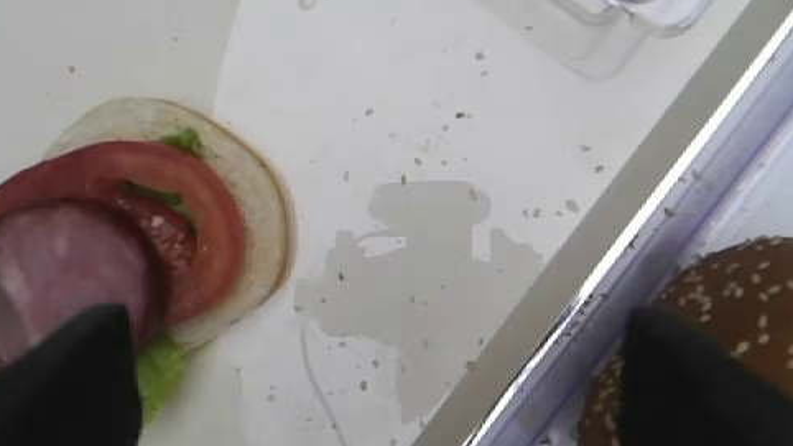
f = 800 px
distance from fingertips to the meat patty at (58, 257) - 14.2 cm
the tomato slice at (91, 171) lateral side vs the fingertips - left
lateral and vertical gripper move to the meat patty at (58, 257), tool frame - left: 9.0 cm, down: 3.9 cm
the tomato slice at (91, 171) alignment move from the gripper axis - left: 8.6 cm, down: 2.2 cm
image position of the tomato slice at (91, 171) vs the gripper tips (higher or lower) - higher
